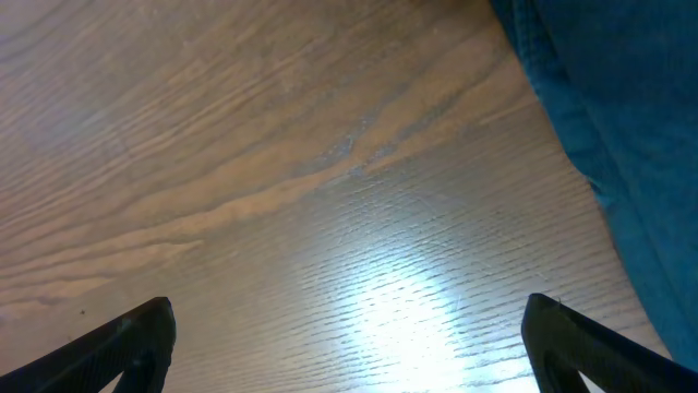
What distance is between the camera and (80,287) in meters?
0.320

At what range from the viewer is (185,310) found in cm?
29.3

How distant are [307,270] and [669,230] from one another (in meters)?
0.212

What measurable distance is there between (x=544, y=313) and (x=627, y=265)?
0.523 feet

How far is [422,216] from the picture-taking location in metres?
0.226

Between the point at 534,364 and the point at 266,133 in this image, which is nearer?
the point at 534,364

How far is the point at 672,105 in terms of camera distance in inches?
6.70

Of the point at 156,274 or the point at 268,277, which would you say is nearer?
the point at 268,277

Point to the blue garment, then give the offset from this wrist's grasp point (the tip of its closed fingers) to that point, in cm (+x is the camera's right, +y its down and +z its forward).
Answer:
(611, 120), offset (13.6, -7.3, 8.4)

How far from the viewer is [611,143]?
0.182 metres

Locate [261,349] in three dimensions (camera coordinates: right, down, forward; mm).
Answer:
(-67, 123, 281)

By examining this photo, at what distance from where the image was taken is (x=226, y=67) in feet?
0.784

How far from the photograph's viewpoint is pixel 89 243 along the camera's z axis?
0.305m

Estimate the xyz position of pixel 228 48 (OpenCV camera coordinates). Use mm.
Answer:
(-79, -98, 236)

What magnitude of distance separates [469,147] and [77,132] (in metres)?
0.300

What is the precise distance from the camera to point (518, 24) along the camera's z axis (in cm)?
18.4

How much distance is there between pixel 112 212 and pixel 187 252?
75 mm

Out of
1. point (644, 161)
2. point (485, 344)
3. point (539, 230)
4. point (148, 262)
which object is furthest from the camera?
point (148, 262)
